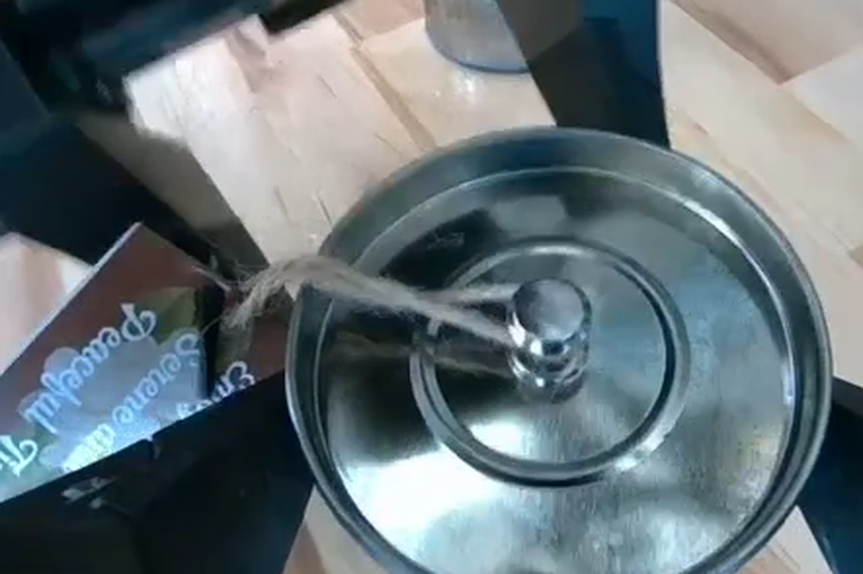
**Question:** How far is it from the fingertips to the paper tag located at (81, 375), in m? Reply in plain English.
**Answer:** Distance is 0.080 metres.

